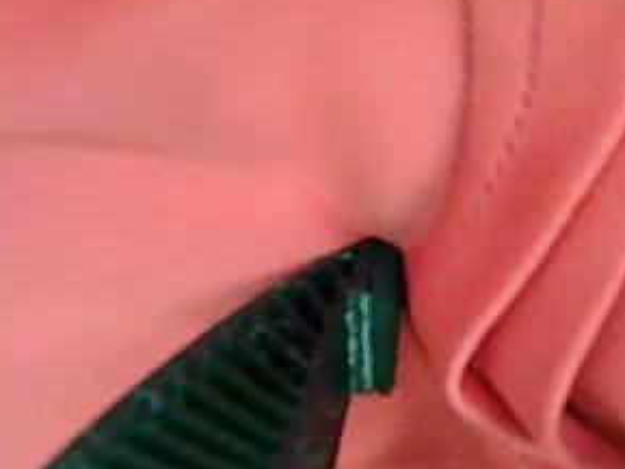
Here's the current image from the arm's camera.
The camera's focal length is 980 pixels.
Q: Estimate depth: point (485, 91). In cm, please.
A: 10.5
Q: i need the depth for point (115, 135)
In cm, please.
A: 11.2
Q: how far away is point (161, 418) from the camera in this shot
In cm, please.
A: 9.9
Q: Find the distance between point (511, 180) and the camera. In cm, please.
A: 10.9
Q: Estimate depth: point (498, 135). In cm, please.
A: 10.7
Q: Estimate the distance from the camera to point (377, 314). In cm, please.
A: 12.0
